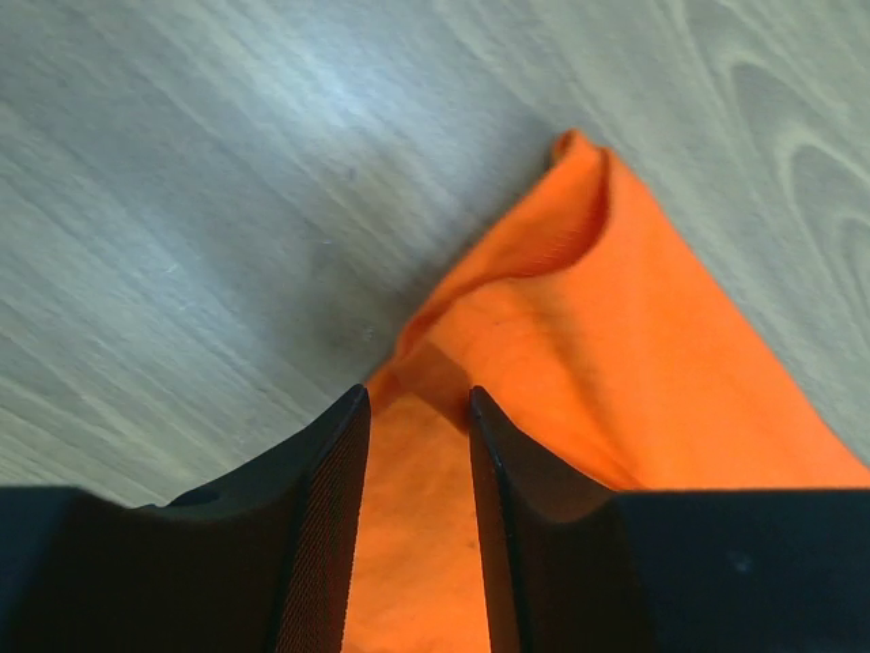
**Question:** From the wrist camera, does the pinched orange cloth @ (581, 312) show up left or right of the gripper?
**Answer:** right

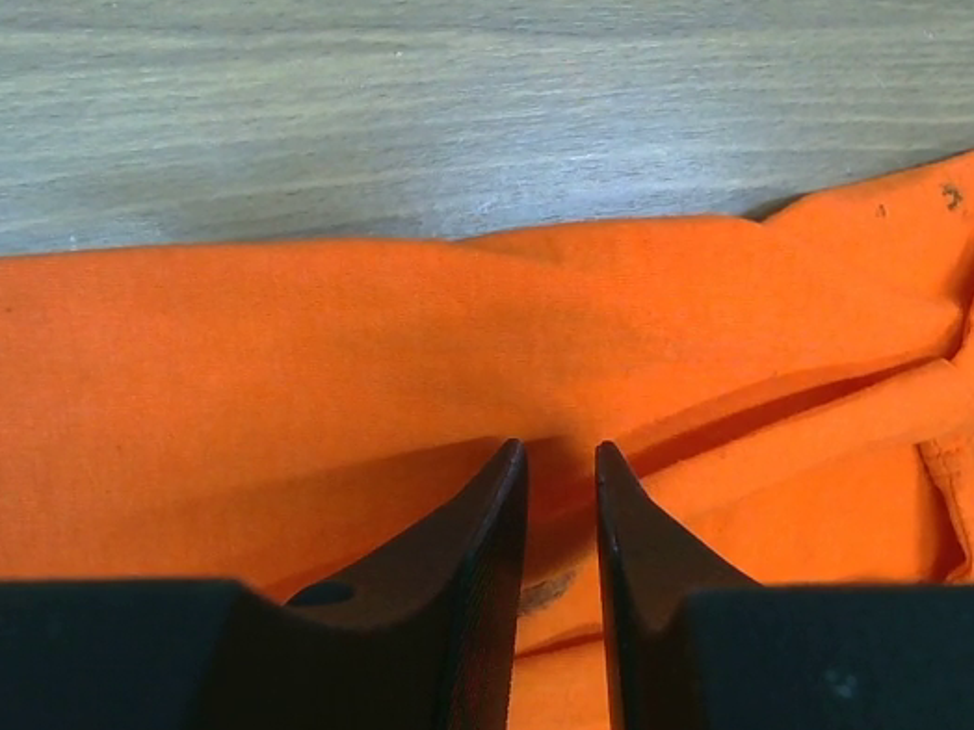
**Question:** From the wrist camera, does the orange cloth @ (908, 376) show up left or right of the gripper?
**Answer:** right

